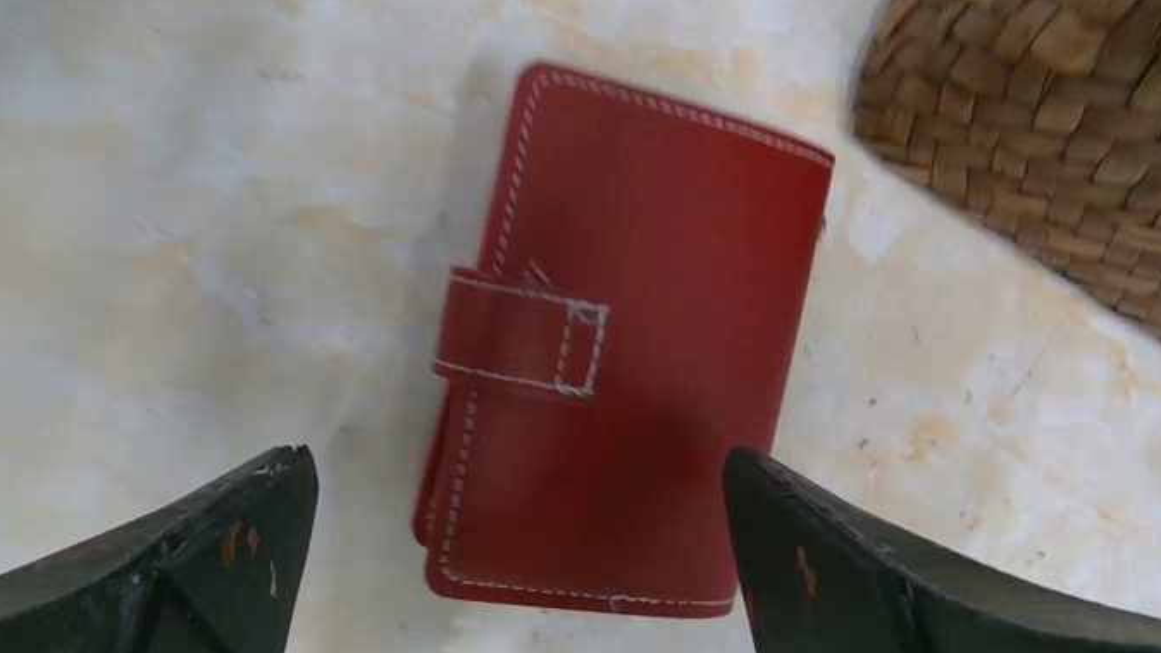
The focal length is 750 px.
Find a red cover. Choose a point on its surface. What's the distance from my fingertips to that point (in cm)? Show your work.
Where the fingertips would meet: pixel (512, 461), depth ≈ 14.9 cm
Red cover: pixel (615, 348), depth ≈ 14.6 cm
Forward = object depth − fingertip depth = 14.6 − 14.9 = -0.3 cm
Right of the fingertips ≈ 2.0 cm
Down from the fingertips ≈ -2.2 cm
Straight-line distance = √(forward² + right² + down²) = √((-0.3)² + 2.0² + (-2.2)²) = 3.0 cm
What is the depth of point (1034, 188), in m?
0.156
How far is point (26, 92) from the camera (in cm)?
14.8
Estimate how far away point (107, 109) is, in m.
0.151
